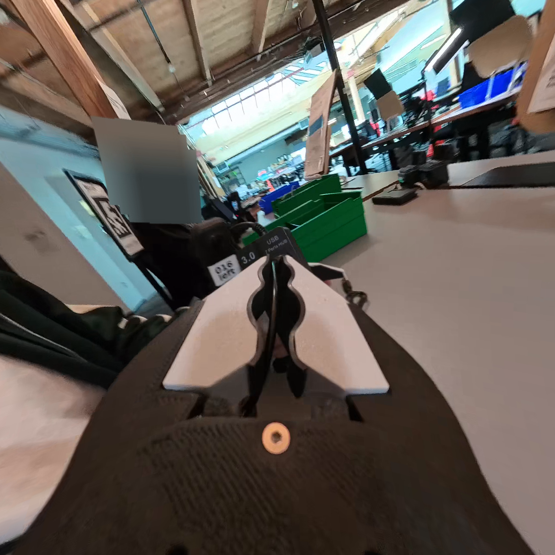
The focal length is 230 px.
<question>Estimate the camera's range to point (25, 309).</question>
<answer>About 262 millimetres</answer>
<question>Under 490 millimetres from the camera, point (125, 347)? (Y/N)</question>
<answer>Y</answer>
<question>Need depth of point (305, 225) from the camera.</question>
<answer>About 510 millimetres</answer>
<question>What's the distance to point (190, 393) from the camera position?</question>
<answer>About 62 millimetres</answer>
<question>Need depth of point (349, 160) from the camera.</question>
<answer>About 4184 millimetres</answer>
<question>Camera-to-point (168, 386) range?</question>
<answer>About 64 millimetres</answer>
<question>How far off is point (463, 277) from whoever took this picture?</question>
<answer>About 312 millimetres</answer>
